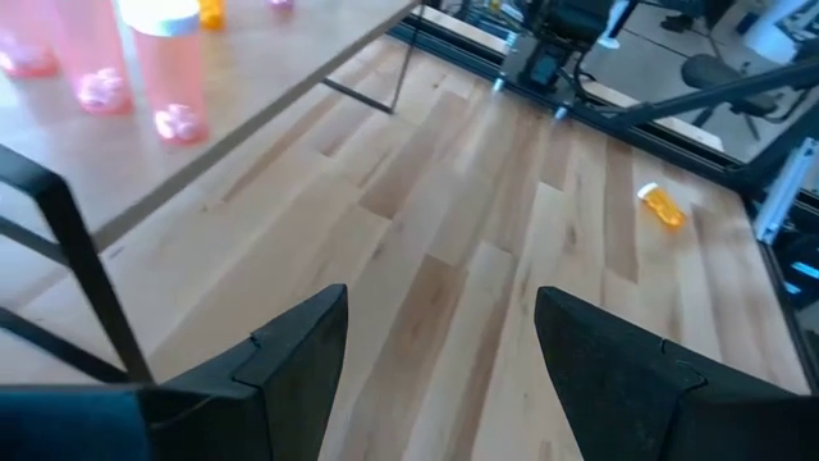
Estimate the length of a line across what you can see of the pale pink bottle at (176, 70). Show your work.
True size ≈ 2.5 cm
Edges: (140, 73), (202, 69)
Size in the image = √((202 - 140)² + (73 - 69)²) = 62 px
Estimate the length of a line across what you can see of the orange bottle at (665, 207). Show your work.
True size ≈ 6.6 cm
Edges: (644, 186), (682, 224)
Size in the image = √((682 - 644)² + (224 - 186)²) = 54 px
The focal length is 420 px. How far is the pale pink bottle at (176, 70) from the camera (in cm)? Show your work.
Distance = focal length × true size / size in the image = 420 × 2.5 / 62 = 16.9 cm
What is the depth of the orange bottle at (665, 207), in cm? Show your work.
Distance = focal length × true size / size in the image = 420 × 6.6 / 54 = 51.3 cm
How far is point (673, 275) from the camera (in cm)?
46.7
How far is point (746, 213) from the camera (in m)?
0.609
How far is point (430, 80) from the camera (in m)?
0.608
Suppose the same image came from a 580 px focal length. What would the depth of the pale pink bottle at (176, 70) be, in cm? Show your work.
Distance = focal length × true size / size in the image = 580 × 2.5 / 62 = 23.4 cm
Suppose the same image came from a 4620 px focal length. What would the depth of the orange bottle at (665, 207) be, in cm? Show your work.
Distance = focal length × true size / size in the image = 4620 × 6.6 / 54 = 564.7 cm
